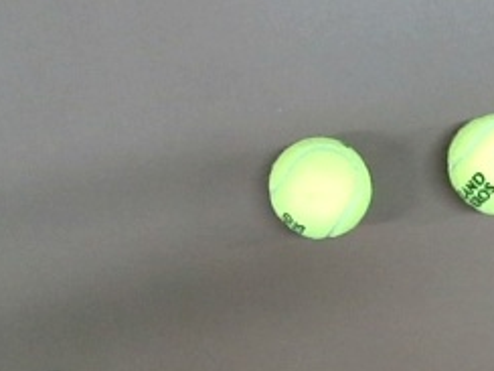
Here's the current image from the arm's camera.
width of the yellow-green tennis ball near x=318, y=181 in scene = 6.6 cm
